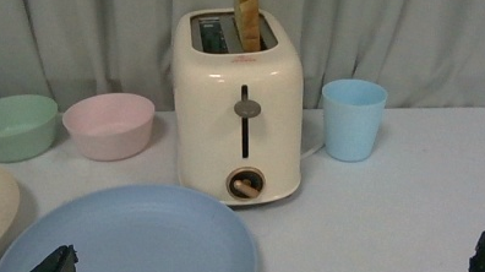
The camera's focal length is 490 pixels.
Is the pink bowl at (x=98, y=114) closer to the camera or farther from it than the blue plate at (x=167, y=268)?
farther
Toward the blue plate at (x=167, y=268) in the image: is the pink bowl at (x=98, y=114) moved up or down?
down
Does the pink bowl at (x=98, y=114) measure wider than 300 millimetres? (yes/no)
No.
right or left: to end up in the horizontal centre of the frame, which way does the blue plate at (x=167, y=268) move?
right
